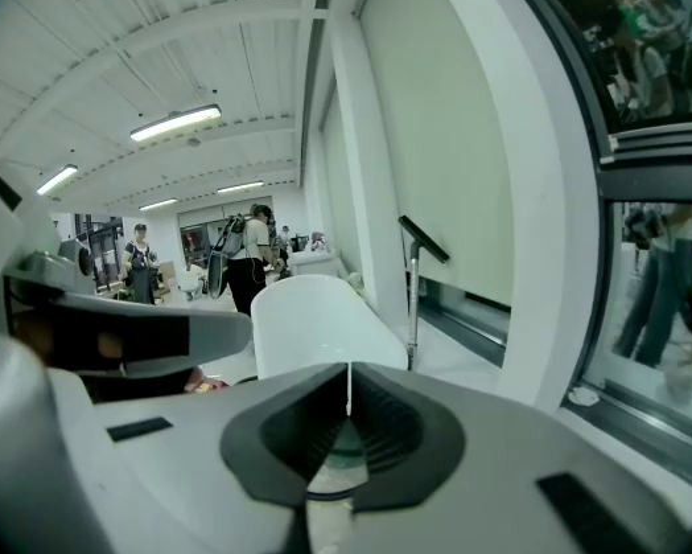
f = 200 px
I want to know how far point [318, 85] is from the camera. In meters, please. Just the number. -> 1.5
When you look at this photo, can you tell me which of the two, point [313, 98] or point [452, 119], is positioned farther away from the camera that took it? -> point [313, 98]
Camera-wise, point [285, 143] or point [491, 193], which is closer? -> point [491, 193]
Please report the distance between the lens and point [458, 246]. In meters, please. Just the number. -> 0.7
what's the real distance point [452, 119] to point [313, 98]
In meters, please. Just the number. -> 2.1
Give me the depth of point [349, 237]. In meters, please. Just the number. -> 2.1
